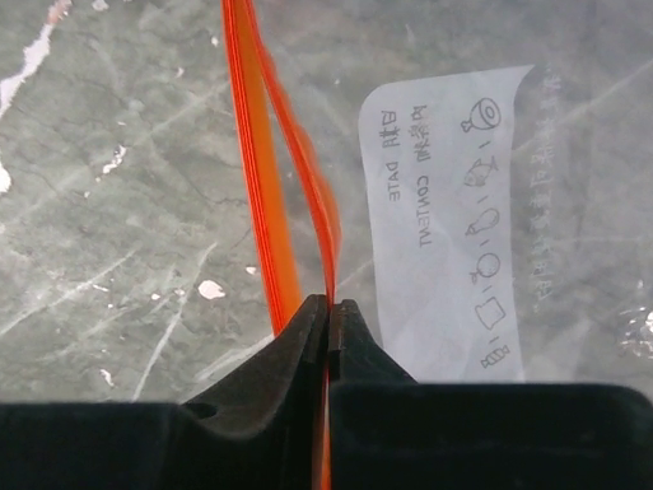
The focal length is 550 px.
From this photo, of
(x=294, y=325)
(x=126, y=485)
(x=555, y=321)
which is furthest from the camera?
(x=555, y=321)

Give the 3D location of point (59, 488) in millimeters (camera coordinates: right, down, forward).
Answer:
(-15, 14, 32)

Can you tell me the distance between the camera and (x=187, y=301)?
192mm

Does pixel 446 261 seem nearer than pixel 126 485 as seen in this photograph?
No

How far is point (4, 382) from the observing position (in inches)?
7.48

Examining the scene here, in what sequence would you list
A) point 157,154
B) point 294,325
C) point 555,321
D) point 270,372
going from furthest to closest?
point 555,321, point 157,154, point 294,325, point 270,372

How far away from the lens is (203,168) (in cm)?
18.5

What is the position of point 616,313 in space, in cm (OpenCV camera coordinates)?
(11.4, 2.7, 21.1)

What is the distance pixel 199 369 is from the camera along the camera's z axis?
196mm

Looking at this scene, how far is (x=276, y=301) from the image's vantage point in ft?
0.639

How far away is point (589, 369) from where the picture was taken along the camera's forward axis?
0.700 ft

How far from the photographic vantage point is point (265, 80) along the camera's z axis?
0.597ft

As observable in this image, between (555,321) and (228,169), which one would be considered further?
(555,321)

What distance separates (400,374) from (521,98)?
0.136 metres

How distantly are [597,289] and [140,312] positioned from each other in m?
0.169

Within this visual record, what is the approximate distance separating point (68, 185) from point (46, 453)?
6.51 inches

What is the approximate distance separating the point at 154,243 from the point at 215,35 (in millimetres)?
71

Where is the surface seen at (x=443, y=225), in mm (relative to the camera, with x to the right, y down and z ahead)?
(42, -7, 196)

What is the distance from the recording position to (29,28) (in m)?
0.172

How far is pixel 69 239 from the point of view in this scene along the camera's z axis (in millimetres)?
184

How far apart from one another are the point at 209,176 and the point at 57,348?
78mm

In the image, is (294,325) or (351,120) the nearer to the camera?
(294,325)

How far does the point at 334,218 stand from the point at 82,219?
3.26 inches
